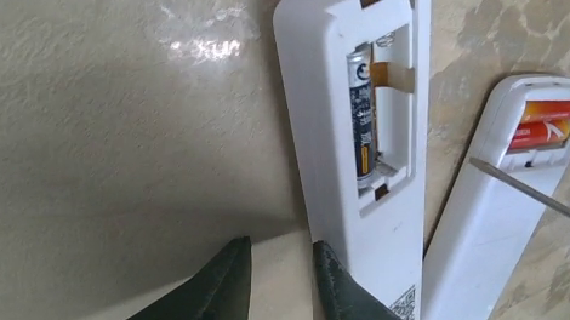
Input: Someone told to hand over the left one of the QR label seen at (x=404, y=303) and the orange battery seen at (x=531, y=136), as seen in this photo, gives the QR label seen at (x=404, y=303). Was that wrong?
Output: no
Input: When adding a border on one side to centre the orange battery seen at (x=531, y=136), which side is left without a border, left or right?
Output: left
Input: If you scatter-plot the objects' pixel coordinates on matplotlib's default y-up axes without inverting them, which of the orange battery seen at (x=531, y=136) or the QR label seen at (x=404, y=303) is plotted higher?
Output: the QR label
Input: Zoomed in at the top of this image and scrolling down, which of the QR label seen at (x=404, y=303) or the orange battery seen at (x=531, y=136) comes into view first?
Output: the orange battery
